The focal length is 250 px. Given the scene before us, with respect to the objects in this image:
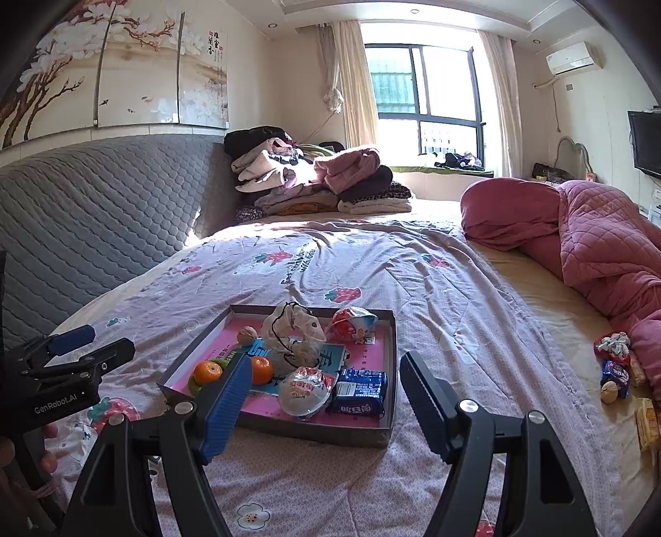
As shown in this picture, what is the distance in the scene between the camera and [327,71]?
6.667 feet

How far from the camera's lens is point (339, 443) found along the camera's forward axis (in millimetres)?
225

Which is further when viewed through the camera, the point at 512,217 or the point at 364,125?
the point at 364,125

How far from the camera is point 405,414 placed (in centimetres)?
24.9

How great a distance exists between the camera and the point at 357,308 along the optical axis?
369 millimetres

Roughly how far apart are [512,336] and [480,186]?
24.31 inches

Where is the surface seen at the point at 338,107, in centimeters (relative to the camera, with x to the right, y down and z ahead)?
(11.2, -194.0, 219.8)

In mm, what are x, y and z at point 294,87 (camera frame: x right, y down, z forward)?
(-381, -2278, 2185)

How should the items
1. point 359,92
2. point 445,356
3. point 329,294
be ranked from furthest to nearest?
point 359,92
point 329,294
point 445,356

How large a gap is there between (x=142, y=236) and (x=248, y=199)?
74.5 centimetres

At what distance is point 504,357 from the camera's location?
0.286 m

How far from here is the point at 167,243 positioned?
904mm

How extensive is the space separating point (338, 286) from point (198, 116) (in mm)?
1602

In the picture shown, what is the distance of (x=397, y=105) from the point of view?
2644 mm

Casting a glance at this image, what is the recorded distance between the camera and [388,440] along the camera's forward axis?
0.696 feet

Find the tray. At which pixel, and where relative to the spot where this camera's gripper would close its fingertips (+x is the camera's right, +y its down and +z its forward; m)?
(386,438), offset (0.055, 0.107, 0.081)

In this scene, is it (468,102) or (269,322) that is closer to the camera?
(269,322)

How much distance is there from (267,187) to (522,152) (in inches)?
107.08
